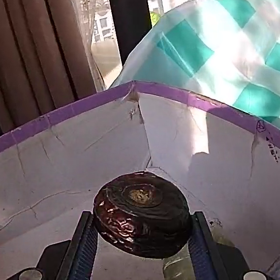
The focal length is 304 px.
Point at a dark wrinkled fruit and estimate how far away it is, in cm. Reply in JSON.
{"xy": [141, 221], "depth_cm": 10.7}
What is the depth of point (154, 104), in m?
0.32
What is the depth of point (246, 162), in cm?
23.6
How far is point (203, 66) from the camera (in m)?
0.35
